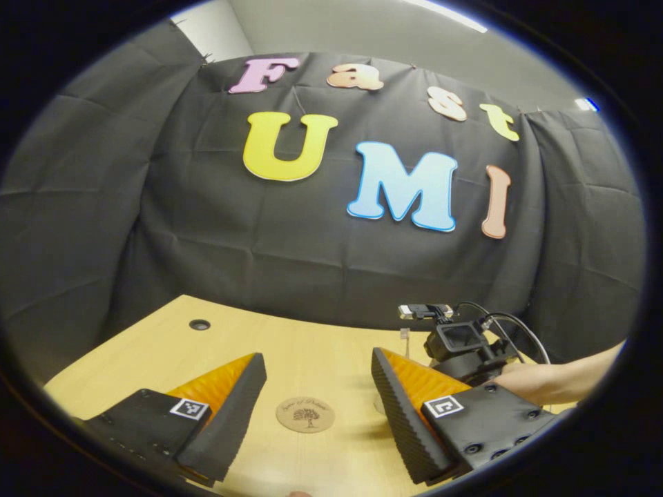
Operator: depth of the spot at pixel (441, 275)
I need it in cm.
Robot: It's roughly 83.3 centimetres from the lens.
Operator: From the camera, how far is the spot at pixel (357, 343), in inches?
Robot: Its depth is about 22.8 inches.
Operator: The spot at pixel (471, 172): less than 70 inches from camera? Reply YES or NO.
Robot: YES
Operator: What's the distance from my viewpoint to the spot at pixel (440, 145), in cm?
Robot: 80.8 centimetres or so.
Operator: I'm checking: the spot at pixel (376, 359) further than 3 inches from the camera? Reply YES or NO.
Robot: YES
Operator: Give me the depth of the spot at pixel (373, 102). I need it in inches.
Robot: Looks like 31.1 inches.
